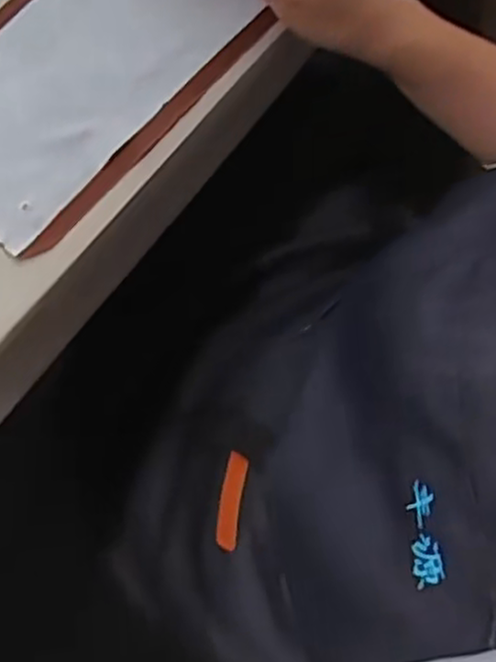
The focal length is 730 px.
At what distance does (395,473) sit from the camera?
0.32 metres

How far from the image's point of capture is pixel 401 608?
12.17 inches

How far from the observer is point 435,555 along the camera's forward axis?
11.59 inches

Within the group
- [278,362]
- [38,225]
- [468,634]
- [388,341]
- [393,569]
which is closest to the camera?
[468,634]

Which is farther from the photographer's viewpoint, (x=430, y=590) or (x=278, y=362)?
(x=278, y=362)

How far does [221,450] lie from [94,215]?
0.18 meters

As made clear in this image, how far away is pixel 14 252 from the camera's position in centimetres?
39.8

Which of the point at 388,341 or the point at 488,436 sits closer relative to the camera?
the point at 488,436

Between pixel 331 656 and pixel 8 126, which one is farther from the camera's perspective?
pixel 8 126

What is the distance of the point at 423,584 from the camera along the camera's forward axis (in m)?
0.30

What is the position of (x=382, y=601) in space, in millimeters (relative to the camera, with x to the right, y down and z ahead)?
(54, 109, 321)

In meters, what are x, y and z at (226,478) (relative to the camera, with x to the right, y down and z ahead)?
(-0.015, 0.094, 0.486)

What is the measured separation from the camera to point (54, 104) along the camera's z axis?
1.354 feet

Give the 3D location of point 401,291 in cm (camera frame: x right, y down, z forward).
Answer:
(7.4, -2.0, 36.4)

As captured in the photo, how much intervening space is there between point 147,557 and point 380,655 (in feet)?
1.01

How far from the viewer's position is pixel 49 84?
41.4cm

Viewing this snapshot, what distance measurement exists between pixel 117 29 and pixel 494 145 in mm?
261

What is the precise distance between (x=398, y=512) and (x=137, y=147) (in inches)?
9.47

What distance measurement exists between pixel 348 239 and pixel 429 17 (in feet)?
0.57

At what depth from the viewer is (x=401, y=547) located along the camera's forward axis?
31.4cm

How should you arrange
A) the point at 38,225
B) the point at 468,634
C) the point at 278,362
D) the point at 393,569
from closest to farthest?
the point at 468,634 < the point at 393,569 < the point at 38,225 < the point at 278,362

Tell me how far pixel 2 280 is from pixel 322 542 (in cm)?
21.6

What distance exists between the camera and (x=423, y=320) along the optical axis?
1.079 ft
